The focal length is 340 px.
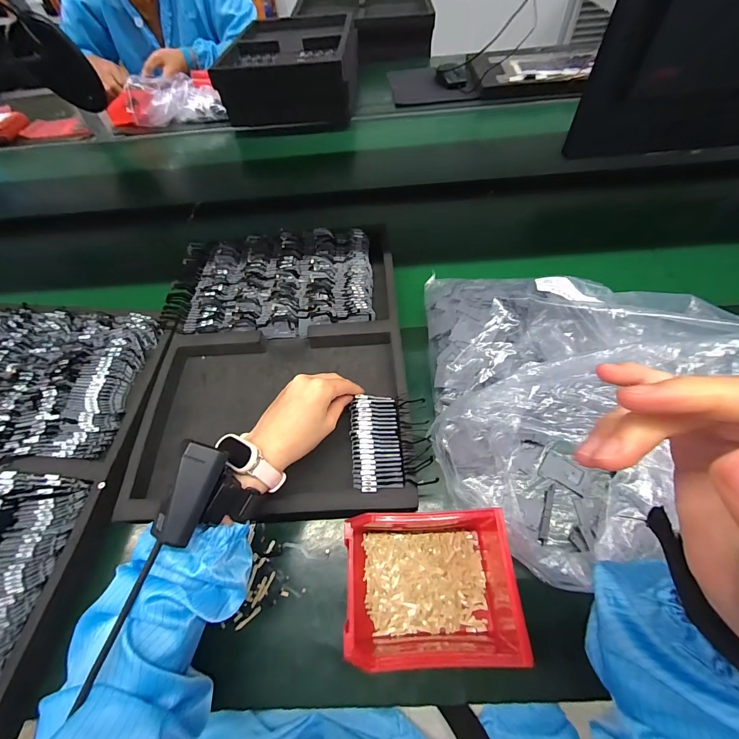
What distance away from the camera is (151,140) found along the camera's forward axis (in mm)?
834

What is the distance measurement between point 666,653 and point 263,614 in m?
0.307

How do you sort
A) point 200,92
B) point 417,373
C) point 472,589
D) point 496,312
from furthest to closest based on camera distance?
point 200,92 → point 417,373 → point 496,312 → point 472,589

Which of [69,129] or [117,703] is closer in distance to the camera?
[117,703]

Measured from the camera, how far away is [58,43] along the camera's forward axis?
70.4 cm

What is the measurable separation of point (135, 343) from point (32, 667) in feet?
1.093

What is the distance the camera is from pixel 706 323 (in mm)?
275

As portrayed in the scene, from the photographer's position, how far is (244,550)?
0.941 feet

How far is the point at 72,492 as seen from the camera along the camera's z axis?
1.191 feet

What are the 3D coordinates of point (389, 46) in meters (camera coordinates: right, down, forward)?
(0.061, -0.995, 1.054)

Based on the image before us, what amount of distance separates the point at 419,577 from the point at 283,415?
7.76 inches

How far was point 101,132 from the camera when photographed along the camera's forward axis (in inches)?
32.95

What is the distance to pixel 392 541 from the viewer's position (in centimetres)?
34.1

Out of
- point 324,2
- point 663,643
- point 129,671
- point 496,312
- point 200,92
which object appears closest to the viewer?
point 663,643

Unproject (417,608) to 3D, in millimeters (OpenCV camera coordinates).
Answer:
(44, 217, 310)

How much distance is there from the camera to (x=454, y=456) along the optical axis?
0.369 metres

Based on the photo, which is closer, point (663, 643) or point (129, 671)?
point (663, 643)

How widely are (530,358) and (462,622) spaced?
25.9cm

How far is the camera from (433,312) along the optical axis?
0.465m

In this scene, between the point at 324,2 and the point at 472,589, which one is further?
the point at 324,2

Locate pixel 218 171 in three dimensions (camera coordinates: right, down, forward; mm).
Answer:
(-386, -505, 871)

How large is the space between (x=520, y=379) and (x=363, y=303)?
22.3 cm

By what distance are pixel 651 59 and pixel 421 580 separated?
28.37 inches
